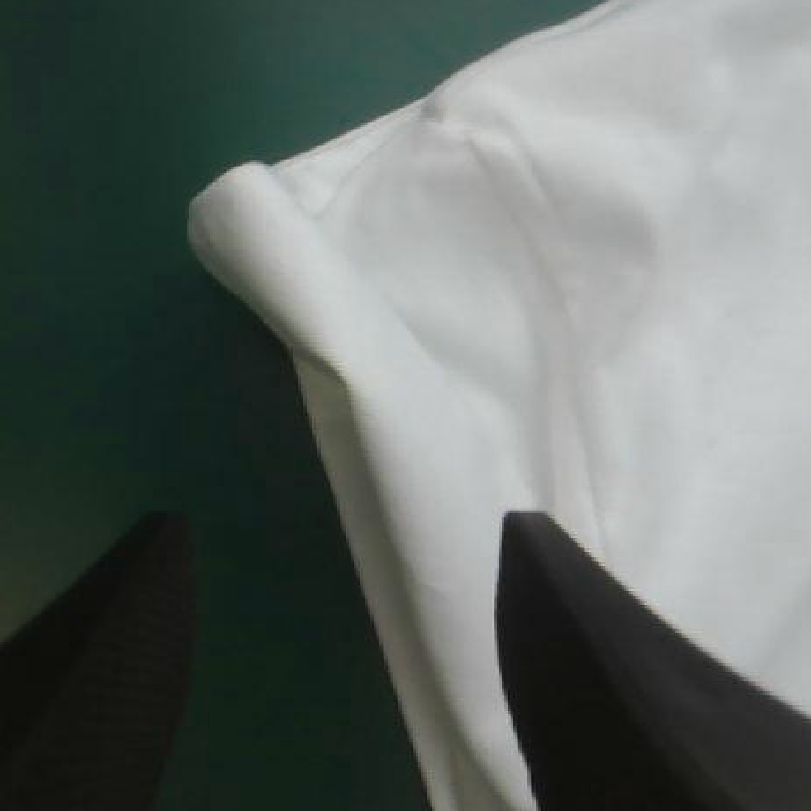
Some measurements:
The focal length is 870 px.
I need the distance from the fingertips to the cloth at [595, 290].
13.5 cm

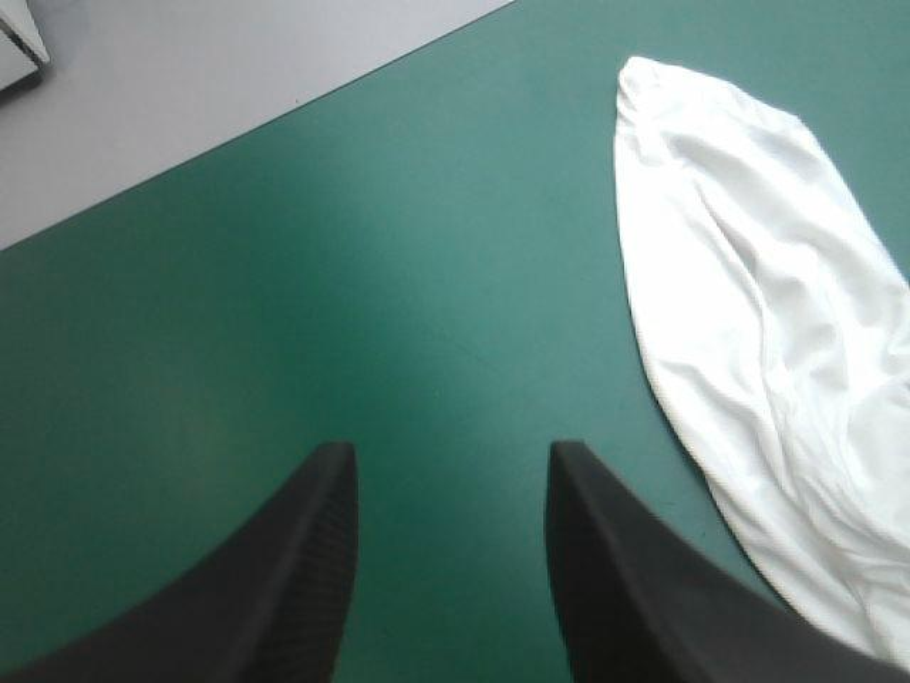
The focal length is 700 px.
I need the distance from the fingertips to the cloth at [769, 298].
38.4 cm

